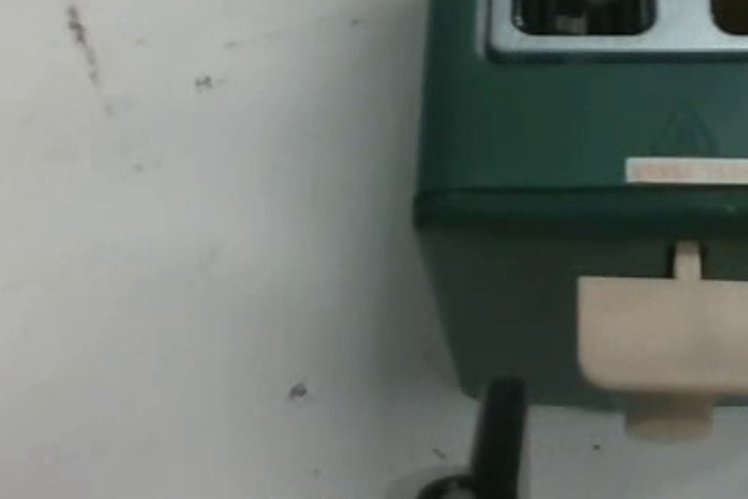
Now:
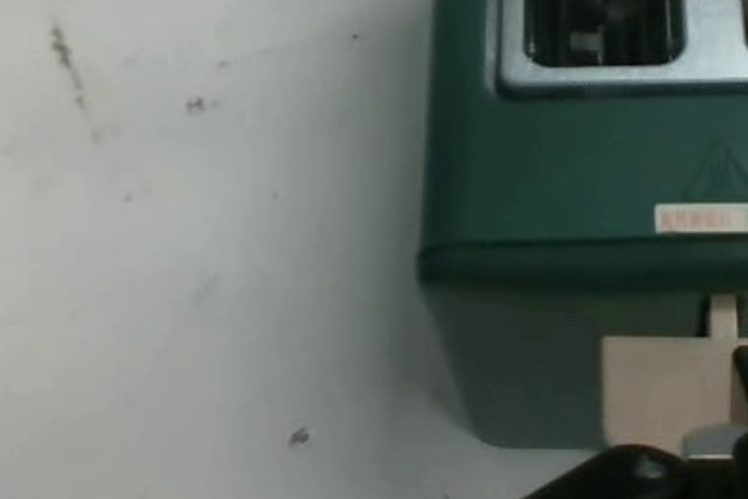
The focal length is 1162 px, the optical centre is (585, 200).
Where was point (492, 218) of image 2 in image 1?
[481, 168]
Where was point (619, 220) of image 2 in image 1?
[594, 171]
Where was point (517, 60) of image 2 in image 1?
[505, 29]
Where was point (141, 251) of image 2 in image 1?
[149, 219]
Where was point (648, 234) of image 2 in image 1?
[620, 183]
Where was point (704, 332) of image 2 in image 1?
[670, 274]
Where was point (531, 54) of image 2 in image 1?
[518, 25]
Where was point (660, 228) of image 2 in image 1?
[630, 178]
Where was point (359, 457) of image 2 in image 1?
[352, 411]
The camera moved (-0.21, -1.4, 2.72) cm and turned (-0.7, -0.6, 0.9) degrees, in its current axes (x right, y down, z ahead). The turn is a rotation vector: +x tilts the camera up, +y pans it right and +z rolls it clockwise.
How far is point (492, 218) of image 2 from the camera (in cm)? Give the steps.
Match in image 1: (481, 168)
Lens distortion: small
Corrected for the turn = (481, 168) rotated by (0.7, 0.6, -0.9) degrees = (493, 155)
Disparity in y = 155 - 218 = -63 px
Pixels from centre = 155 - 200 = -45 px
Depth = (focal length * move down - pixels from centre * move ahead) / disparity = (1162 * (-1.4) - (-45) * 2.72) / (-63) = (-1626.8 - (-122.4)) / (-63) = -1504.4 / (-63) = 23.9 cm
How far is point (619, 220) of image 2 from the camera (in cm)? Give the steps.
Match in image 1: (594, 171)
Lens distortion: small
Corrected for the turn = (594, 171) rotated by (0.7, 0.6, -0.9) degrees = (606, 157)
Disparity in y = 157 - 220 = -63 px
Pixels from centre = 157 - 200 = -43 px
Depth = (focal length * move down - pixels from centre * move ahead) / disparity = (1162 * (-1.4) - (-43) * 2.72) / (-63) = (-1626.8 - (-116.96)) / (-63) = -1509.84 / (-63) = 24.0 cm
